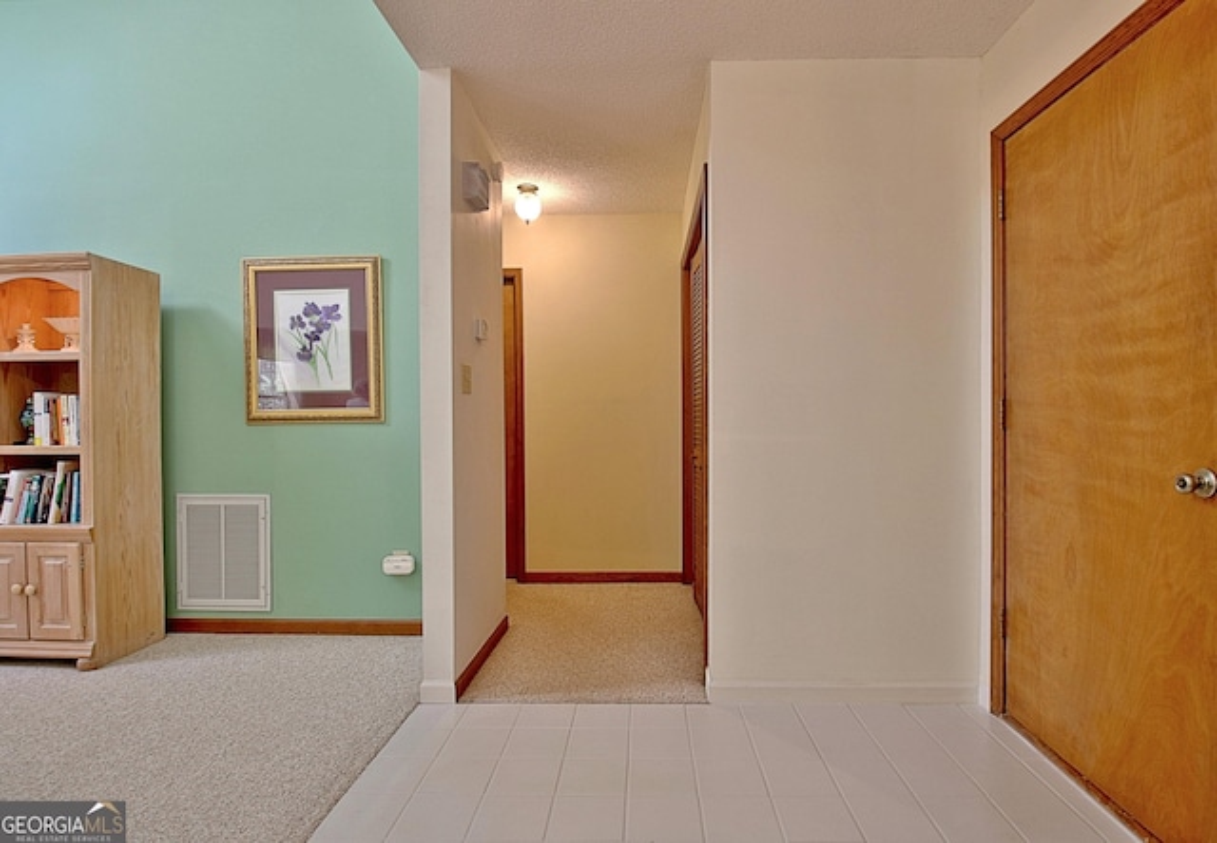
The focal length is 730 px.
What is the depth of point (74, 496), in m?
3.295
